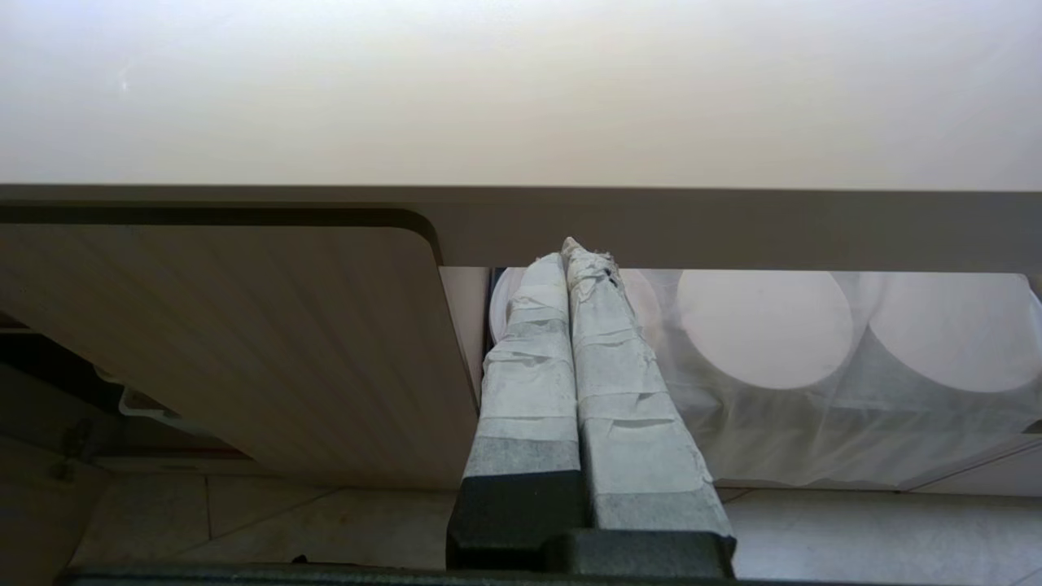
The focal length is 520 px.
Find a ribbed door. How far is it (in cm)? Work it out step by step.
Location: (269, 325)
Edge pixels: (56, 341), (460, 356)
Size in the image = sqrt((460 - 56)^2 + (356 - 341)^2) = 404 px
Actual size: about 39.2 cm
Depth = focal length * actual size / size in the image = 520 * 39.2 / 404 = 50.5 cm
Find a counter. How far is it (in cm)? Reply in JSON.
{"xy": [521, 90], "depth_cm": 35.3}
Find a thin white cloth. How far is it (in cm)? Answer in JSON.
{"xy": [813, 431], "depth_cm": 71.9}
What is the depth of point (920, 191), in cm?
30.4
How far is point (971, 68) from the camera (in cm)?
36.6
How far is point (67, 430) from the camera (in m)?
0.961
